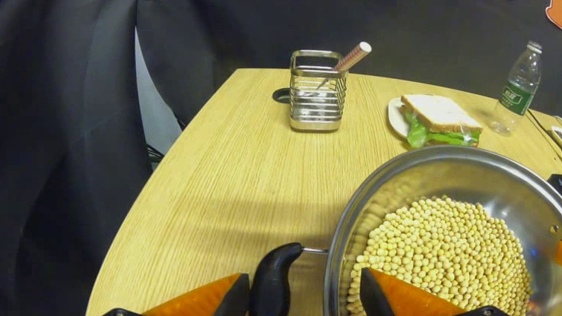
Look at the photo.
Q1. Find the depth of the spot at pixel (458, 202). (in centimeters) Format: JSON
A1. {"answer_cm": 19.7}

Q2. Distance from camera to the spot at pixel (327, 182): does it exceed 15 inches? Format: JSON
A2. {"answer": false}

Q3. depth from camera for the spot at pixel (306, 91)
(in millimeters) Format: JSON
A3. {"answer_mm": 302}

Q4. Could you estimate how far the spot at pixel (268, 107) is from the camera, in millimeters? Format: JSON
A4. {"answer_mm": 383}

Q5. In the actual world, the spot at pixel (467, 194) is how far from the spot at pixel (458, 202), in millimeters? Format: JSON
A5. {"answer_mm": 15}

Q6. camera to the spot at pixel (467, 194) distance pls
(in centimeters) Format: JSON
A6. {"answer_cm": 19.5}

